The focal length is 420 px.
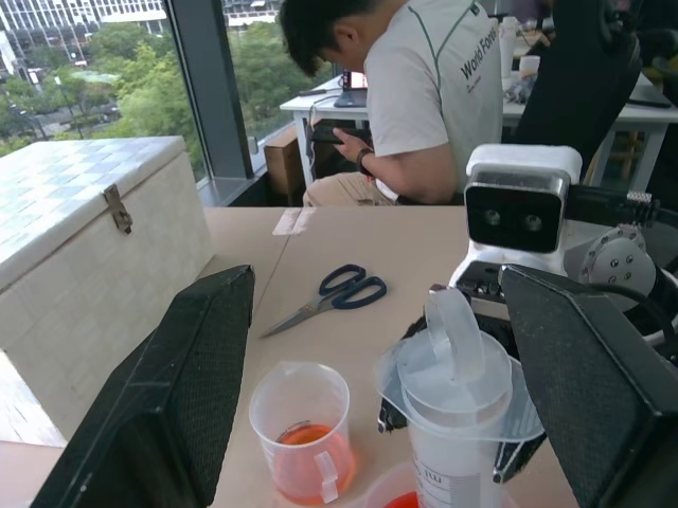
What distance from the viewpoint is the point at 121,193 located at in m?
0.43

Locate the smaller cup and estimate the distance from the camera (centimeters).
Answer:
(304, 432), 34.6 centimeters

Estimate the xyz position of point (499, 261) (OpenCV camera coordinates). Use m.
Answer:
(0.083, 0.002, 0.218)

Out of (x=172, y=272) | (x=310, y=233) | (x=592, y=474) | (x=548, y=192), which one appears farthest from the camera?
(x=310, y=233)

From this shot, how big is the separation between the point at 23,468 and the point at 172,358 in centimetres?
39.2

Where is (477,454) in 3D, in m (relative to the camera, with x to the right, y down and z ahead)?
(0.057, 0.082, 0.174)

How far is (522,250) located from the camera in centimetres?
20.3

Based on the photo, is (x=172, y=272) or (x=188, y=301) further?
(x=172, y=272)

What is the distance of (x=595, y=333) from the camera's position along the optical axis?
6.6cm

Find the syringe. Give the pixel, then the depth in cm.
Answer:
(456,414), 15.8 cm

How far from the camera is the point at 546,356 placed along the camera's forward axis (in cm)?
8.1

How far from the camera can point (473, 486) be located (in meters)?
0.19

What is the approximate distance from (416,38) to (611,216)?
75.4 centimetres

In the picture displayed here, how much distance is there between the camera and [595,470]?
0.216 ft

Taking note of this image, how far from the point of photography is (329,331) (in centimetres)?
50.2

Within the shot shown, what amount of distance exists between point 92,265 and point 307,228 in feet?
1.30

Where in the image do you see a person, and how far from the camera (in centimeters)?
(424, 95), 81.7 centimeters

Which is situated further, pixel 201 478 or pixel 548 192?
pixel 548 192

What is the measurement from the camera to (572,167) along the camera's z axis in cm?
18.7

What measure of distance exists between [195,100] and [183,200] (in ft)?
3.08
